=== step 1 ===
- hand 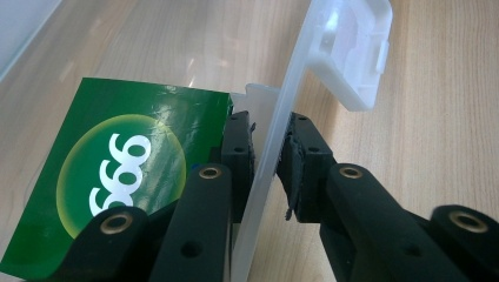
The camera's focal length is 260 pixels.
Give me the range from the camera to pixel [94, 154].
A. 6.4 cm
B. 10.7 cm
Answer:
B
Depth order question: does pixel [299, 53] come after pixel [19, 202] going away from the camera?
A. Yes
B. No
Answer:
B
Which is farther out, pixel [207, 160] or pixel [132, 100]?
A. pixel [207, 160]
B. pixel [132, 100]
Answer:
B
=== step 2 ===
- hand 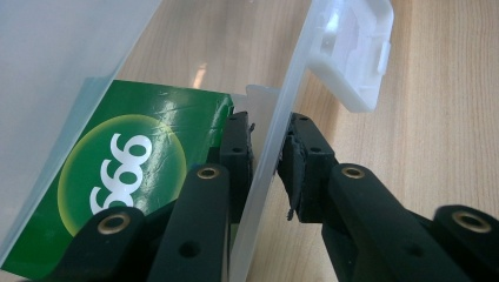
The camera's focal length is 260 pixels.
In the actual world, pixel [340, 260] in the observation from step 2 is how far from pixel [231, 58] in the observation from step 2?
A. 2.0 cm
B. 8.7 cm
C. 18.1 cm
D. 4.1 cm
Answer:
C
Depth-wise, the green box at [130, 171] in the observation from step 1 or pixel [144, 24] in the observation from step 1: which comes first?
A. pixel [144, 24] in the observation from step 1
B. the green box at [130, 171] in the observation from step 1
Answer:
B
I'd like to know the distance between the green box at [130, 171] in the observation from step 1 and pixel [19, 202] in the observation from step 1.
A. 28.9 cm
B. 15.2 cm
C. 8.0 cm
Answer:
B
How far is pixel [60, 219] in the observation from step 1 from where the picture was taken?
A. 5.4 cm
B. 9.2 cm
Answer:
B
